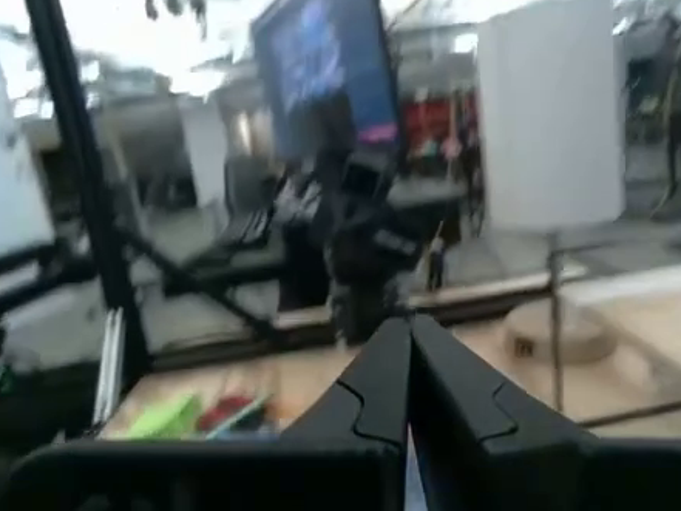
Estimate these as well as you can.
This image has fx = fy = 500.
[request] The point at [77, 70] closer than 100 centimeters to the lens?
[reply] Yes.
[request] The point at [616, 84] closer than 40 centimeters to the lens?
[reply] No.
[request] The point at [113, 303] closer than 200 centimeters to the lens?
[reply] Yes.
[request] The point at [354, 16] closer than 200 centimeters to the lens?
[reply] Yes.
